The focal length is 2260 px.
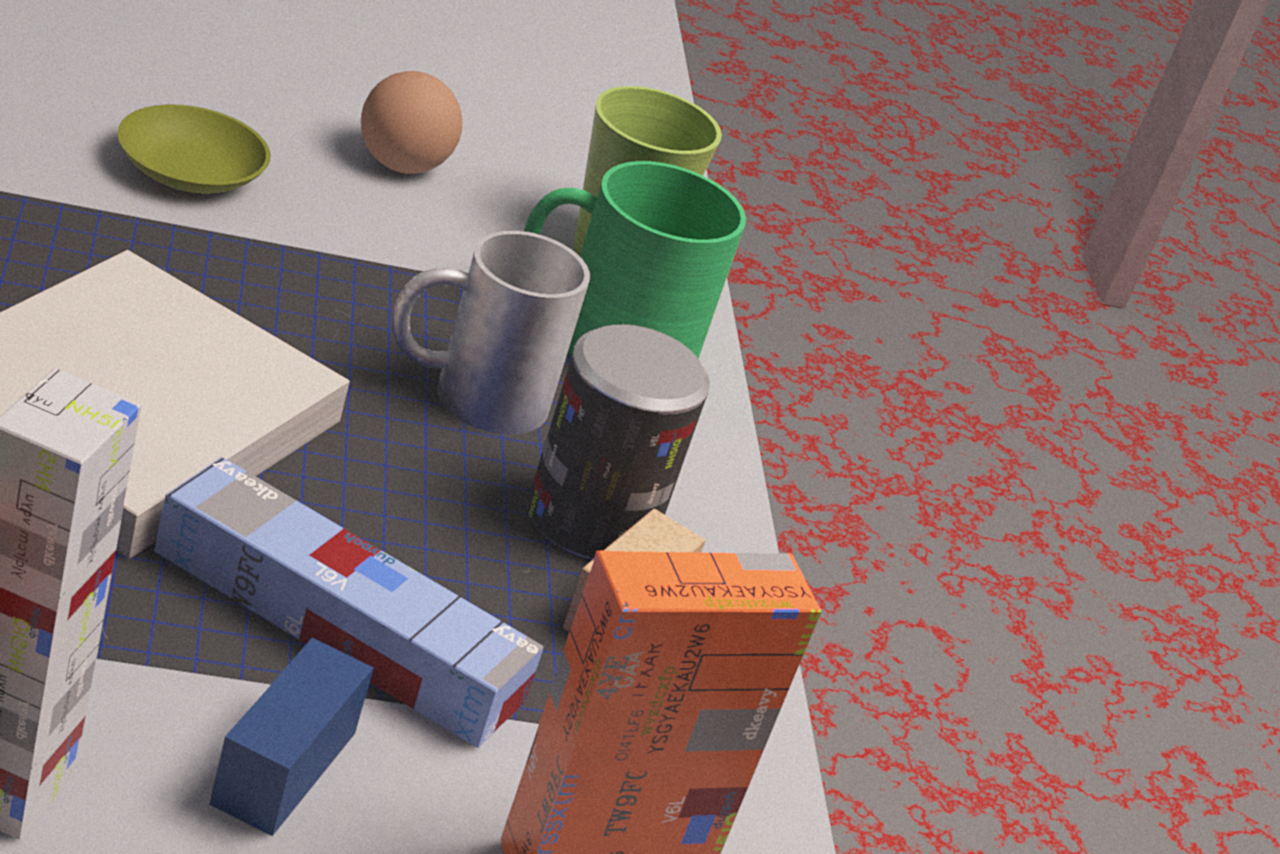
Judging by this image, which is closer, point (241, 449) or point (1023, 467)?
point (241, 449)

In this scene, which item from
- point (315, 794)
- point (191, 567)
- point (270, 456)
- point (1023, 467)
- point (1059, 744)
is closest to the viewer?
point (315, 794)

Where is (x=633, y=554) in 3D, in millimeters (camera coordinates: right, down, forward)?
(-3, 53, 938)

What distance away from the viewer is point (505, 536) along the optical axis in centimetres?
121.2

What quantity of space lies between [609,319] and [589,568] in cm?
24.3

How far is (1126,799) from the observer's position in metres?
2.38

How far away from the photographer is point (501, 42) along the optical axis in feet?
5.55

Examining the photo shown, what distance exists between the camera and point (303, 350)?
4.265ft

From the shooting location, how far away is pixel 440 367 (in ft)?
4.22

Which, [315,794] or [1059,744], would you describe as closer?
[315,794]

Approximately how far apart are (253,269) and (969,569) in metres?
1.45

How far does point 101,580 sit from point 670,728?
0.802 feet

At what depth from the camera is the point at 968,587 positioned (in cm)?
261.2

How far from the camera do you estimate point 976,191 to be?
3.45m

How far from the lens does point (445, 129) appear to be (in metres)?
1.46

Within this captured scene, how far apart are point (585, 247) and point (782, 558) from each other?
428 millimetres

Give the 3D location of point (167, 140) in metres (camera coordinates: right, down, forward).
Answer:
(-0.300, -0.182, 1.437)
